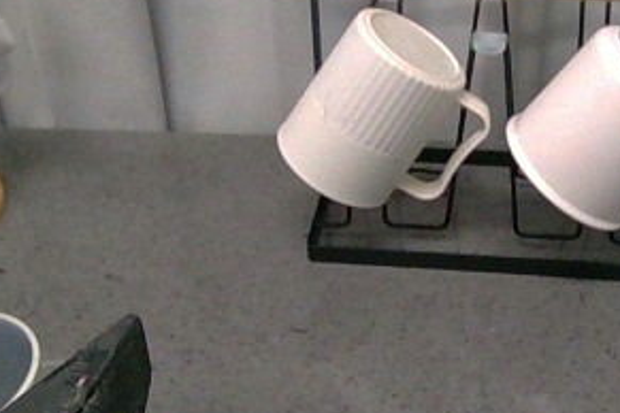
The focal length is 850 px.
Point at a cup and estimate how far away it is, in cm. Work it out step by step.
Location: (388, 86)
Edge pixels: (334, 198), (442, 45)
Size in pixels = √((442 - 334)² + (198 - 45)²) = 187 px
Physical size ≈ 11.2 cm
Depth = focal length · physical size / size in pixels = 850 · 11.2 / 187 = 50.9 cm
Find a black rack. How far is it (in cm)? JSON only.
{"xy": [454, 233], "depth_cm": 57.8}
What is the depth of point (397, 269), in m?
0.55
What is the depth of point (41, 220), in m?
0.60
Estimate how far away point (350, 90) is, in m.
0.48
